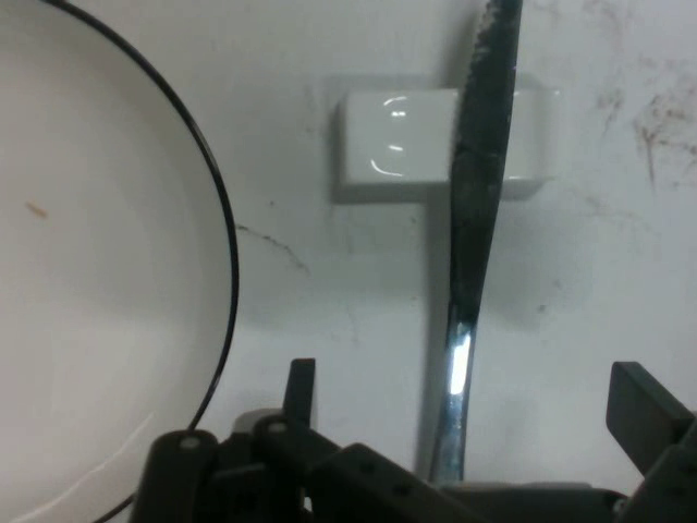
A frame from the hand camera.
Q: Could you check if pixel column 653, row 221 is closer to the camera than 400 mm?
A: Yes
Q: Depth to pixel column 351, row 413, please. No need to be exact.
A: 232 mm or so.
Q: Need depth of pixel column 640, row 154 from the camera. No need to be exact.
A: Somewhere near 229 mm.
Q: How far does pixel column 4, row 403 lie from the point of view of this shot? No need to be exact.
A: Approximately 223 mm.
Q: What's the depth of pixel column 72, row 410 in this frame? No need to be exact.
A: It's 224 mm away.
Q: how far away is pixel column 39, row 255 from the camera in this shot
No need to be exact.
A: Looks like 221 mm.
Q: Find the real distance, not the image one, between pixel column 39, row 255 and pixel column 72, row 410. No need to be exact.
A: Best guess: 53 mm.
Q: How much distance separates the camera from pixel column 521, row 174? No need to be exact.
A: Pixel column 521, row 174 sits about 214 mm away.
